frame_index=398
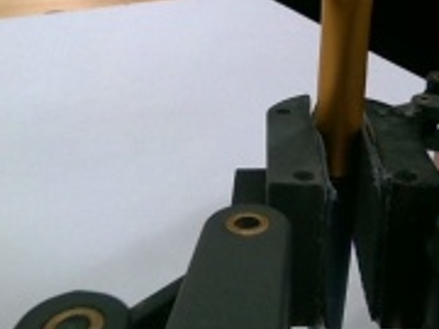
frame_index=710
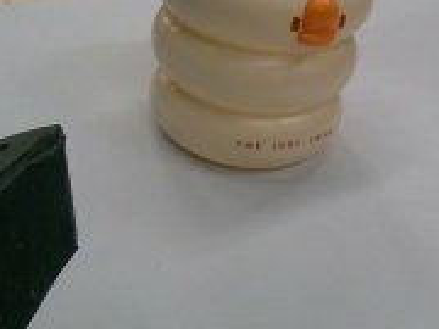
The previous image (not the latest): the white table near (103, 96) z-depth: 36.8 cm
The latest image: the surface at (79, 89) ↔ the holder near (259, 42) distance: 13.4 cm
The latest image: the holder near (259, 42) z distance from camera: 21.6 cm
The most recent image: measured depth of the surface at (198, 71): 23.3 cm
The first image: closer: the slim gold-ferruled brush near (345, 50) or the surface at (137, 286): The slim gold-ferruled brush near (345, 50)
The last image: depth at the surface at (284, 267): 21.7 cm
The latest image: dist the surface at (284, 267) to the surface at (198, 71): 9.1 cm
